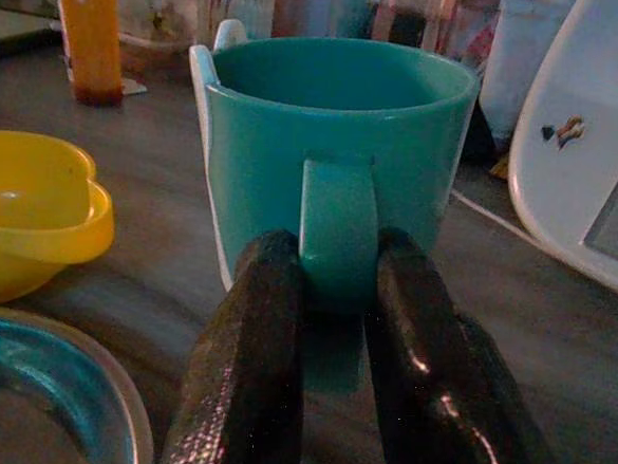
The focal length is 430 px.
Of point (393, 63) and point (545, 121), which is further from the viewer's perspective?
point (545, 121)

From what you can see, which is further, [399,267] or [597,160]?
[597,160]

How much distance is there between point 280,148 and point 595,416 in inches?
7.73

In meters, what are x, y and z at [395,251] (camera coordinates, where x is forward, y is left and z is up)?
(0.081, -0.016, -0.004)

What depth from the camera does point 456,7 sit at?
0.40 metres

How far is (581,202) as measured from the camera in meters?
0.27

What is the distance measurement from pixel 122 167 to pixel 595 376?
33.5 cm

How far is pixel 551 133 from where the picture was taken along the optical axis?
0.952 feet

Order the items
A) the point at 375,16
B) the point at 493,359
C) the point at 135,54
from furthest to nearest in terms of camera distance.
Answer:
the point at 135,54, the point at 375,16, the point at 493,359

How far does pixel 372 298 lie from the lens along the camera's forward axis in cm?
8.1

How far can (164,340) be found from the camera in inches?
7.57

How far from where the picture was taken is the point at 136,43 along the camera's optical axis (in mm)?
507

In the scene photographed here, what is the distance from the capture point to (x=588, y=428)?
0.19 m

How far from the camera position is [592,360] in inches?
8.82

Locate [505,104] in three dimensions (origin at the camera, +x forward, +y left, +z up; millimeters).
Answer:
(442, -205, 134)

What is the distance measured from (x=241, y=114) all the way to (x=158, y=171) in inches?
10.05

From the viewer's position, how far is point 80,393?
14.6cm

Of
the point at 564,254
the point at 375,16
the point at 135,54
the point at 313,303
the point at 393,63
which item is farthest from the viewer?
the point at 135,54

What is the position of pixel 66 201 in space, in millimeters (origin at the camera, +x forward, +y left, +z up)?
(225, 128, 16)

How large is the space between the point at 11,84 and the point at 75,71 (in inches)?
3.70

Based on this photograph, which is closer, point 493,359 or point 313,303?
point 493,359

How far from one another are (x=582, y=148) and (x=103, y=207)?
290 mm

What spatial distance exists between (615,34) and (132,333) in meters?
0.36
